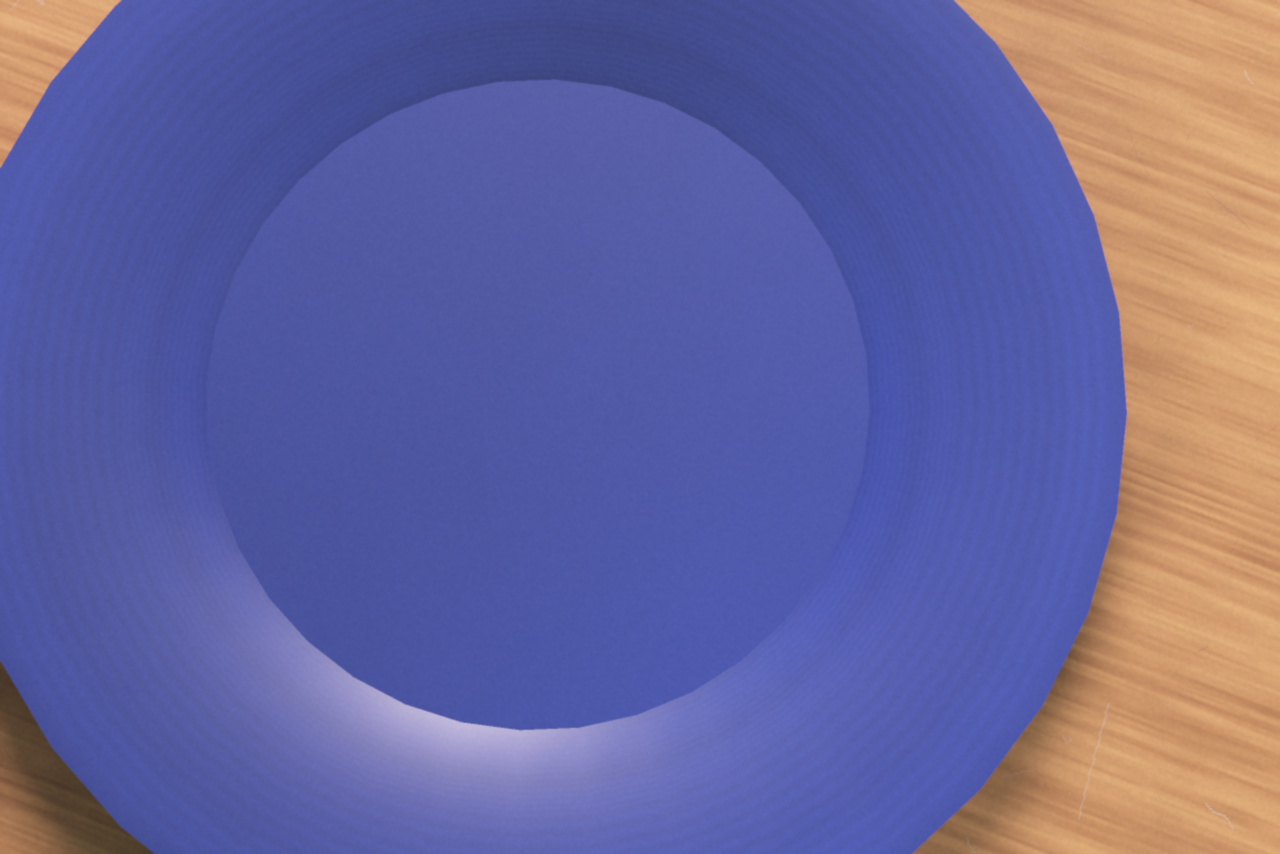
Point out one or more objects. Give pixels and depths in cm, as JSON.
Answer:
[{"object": "plate", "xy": [546, 422], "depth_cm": 51.6}]

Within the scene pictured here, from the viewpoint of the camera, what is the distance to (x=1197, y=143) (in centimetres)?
53.0

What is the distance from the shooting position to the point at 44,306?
0.512m

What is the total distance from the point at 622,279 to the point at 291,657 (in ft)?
0.314

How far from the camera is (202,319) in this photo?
1.702 ft

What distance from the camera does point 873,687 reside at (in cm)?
50.0

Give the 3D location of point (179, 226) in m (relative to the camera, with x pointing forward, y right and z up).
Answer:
(0.518, -0.088, 0.038)

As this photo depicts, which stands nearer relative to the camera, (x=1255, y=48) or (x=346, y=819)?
(x=346, y=819)

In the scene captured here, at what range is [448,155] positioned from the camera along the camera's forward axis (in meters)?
0.526

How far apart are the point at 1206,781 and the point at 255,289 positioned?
0.203 meters

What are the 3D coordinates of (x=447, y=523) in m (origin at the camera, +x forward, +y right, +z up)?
(0.512, -0.036, -0.018)

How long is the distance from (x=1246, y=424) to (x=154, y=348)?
0.688ft

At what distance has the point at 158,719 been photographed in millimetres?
497

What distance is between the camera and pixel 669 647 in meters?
0.508

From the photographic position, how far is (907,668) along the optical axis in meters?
0.500
